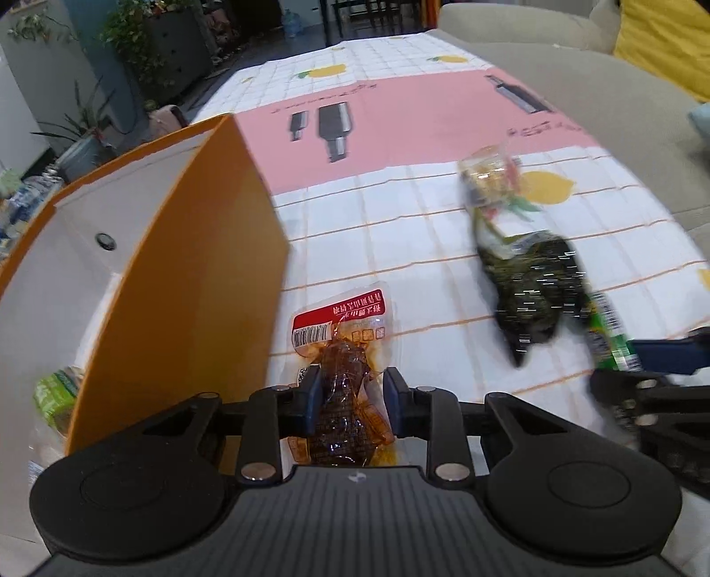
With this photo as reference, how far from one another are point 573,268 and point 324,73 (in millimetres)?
578

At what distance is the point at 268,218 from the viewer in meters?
0.206

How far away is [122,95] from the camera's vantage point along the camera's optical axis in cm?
173.1

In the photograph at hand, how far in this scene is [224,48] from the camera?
3290mm

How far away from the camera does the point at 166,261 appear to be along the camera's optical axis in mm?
106

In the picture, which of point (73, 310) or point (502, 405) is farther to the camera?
point (73, 310)

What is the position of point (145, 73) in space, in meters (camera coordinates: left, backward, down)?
(1.728, -1.816, -1.819)

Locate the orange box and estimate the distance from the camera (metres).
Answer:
[191,275], 0.122 metres

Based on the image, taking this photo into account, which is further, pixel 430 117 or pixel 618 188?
pixel 430 117

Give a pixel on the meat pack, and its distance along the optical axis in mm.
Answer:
[344, 377], 143 mm

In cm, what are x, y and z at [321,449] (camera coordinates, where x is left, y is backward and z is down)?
(1.5, -12.8, 6.4)

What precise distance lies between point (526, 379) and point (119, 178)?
0.967ft

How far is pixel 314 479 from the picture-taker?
59 mm

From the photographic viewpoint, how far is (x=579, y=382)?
0.147 meters

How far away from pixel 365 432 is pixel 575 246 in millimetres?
192

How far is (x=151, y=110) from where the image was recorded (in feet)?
6.735

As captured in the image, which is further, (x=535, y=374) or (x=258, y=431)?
(x=535, y=374)

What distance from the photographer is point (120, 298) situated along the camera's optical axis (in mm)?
82

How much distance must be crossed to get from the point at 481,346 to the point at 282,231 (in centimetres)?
15.4
